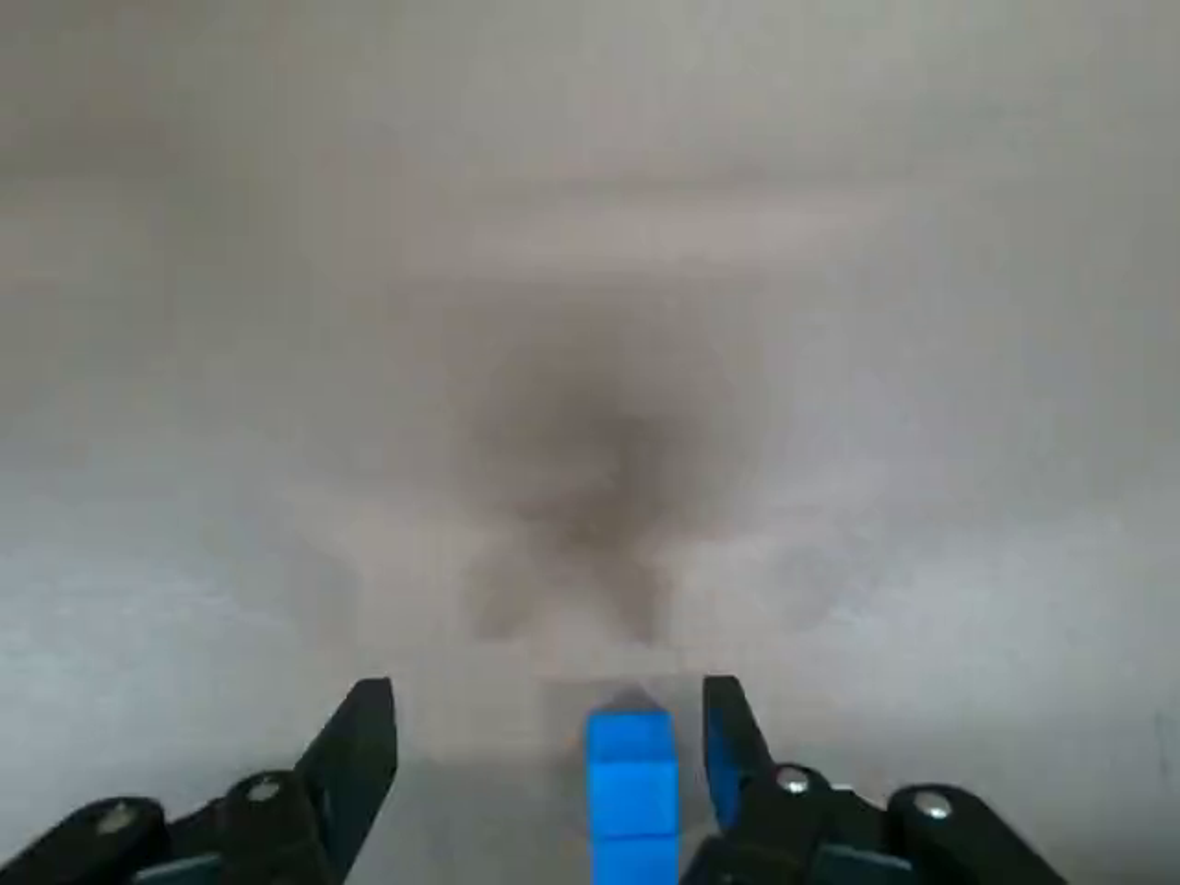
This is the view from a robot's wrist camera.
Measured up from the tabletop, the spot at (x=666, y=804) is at 2 centimetres.
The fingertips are 2 centimetres off the tabletop.
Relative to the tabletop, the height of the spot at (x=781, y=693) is 0 centimetres.
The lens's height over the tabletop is 16 centimetres.
